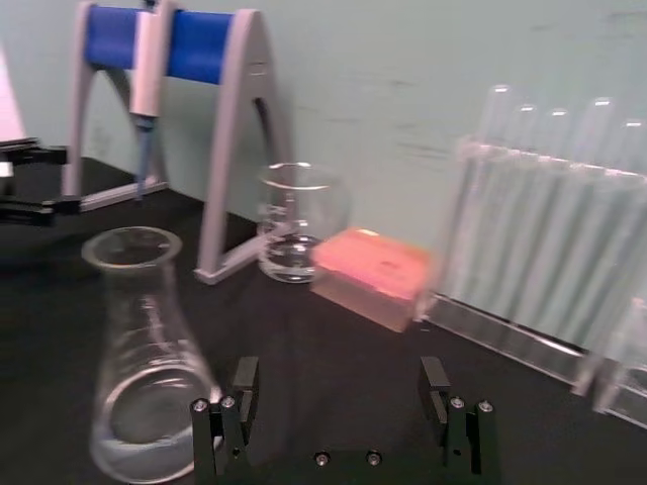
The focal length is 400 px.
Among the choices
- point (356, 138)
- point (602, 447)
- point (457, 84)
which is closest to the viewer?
point (602, 447)

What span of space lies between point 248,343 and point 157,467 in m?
0.142

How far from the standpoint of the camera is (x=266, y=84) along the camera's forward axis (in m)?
0.416

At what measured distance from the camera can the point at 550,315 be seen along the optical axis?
15.68 inches

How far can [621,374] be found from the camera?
0.306 m

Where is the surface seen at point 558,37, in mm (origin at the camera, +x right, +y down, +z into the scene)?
(192, -166, 318)

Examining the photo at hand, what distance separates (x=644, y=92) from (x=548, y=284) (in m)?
0.180

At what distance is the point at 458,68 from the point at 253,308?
30.7 cm

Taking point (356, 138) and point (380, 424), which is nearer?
point (380, 424)

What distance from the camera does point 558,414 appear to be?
12.47 inches

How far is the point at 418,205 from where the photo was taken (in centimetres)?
44.1

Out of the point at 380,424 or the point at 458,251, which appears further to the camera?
the point at 458,251

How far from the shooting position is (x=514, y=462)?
277 mm

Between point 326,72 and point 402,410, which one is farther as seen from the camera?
point 326,72

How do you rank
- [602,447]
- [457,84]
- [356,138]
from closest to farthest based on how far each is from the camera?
1. [602,447]
2. [457,84]
3. [356,138]

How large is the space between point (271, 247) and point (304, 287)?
0.059 metres

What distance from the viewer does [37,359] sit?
324 millimetres

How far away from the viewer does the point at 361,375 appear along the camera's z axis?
13.37 inches

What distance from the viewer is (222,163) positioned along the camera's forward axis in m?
0.406

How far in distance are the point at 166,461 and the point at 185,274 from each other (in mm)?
250

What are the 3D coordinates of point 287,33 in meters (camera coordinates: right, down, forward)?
(-0.039, -0.243, 0.460)

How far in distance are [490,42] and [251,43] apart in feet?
0.720

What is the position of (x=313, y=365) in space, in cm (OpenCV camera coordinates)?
(-0.6, 10.7, 34.6)
